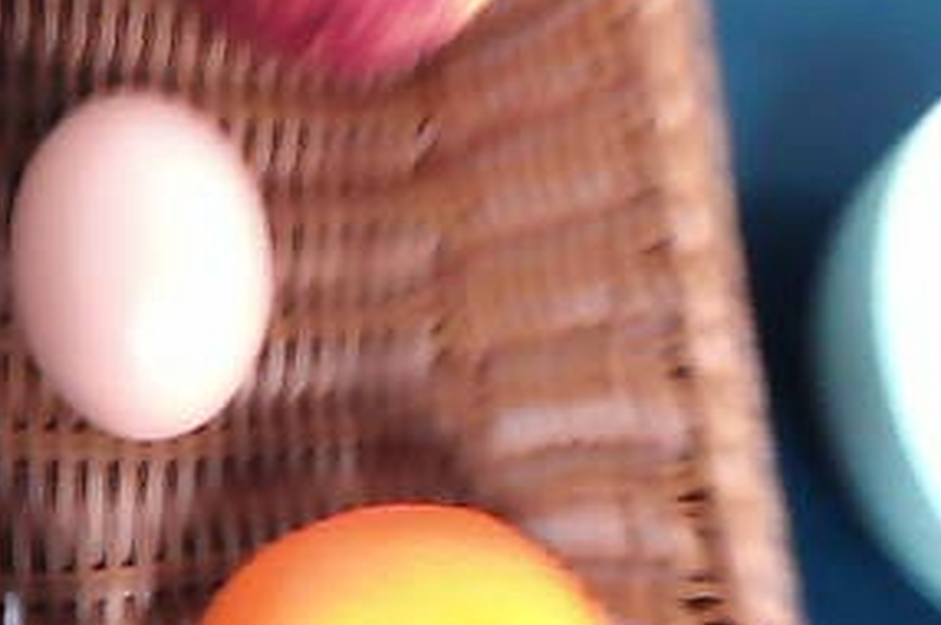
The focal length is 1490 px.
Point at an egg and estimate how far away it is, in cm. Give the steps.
Position in the image: (139, 215)
Endpoints: (141, 93), (141, 439)
Size in the image = 439 - 93 = 346 px
Physical size ≈ 5.8 cm
Depth = focal length · physical size / size in the image = 1490 · 5.8 / 346 = 25.0 cm
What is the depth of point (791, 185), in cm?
35.2
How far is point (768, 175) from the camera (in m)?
0.349
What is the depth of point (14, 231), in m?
0.252
